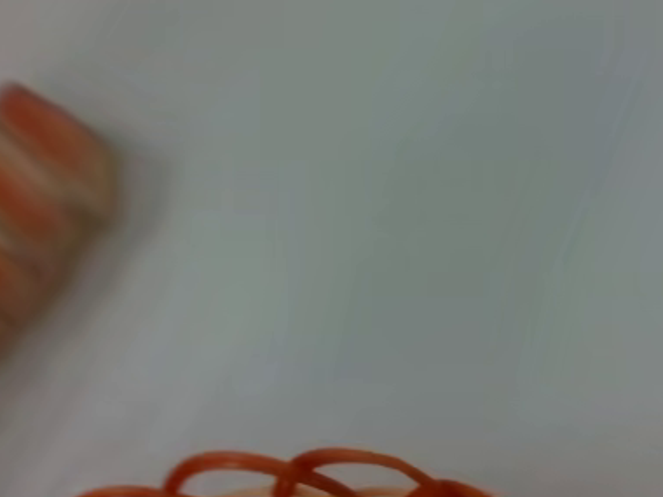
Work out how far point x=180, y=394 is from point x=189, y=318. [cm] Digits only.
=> 2.4
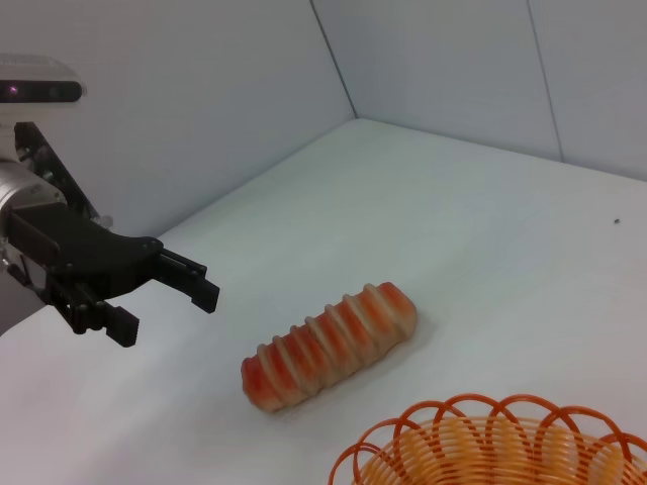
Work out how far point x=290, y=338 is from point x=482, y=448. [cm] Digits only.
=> 17.6
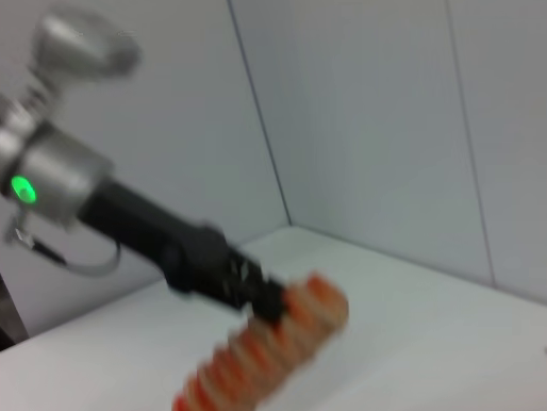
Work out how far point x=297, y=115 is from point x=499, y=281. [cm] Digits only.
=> 35.7
